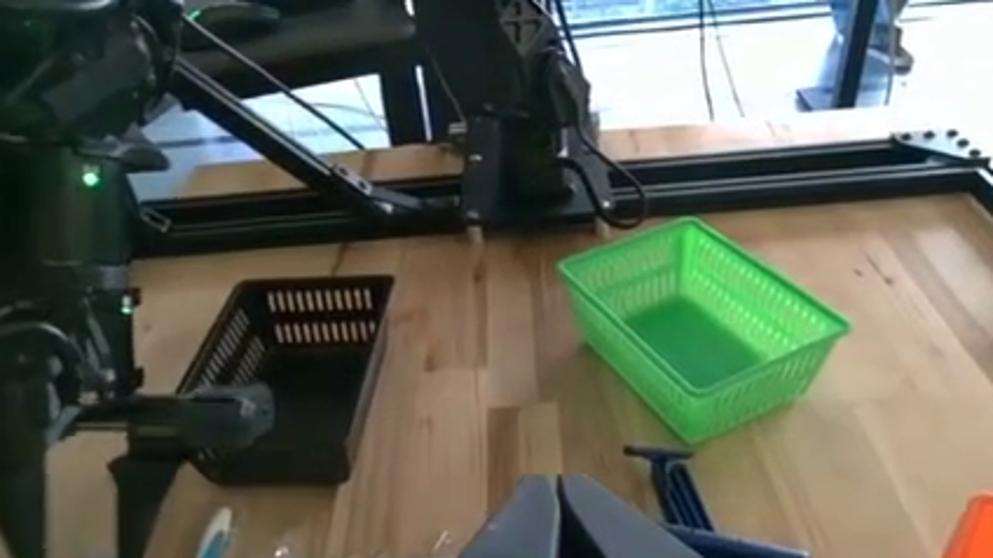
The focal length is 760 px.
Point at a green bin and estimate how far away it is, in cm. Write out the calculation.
Position in the image: (715, 336)
Opposite edges: (624, 240), (786, 402)
Size in pixels = sqrt((786 - 624)**2 + (402 - 240)**2) = 229 px
Physical size ~ 15.2 cm
Depth = focal length * physical size / size in pixels = 760 * 15.2 / 229 = 50.4 cm
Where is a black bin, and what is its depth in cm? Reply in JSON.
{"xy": [298, 327], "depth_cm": 52.7}
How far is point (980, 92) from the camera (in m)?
2.782
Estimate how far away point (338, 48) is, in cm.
89.1
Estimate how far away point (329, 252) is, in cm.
63.9
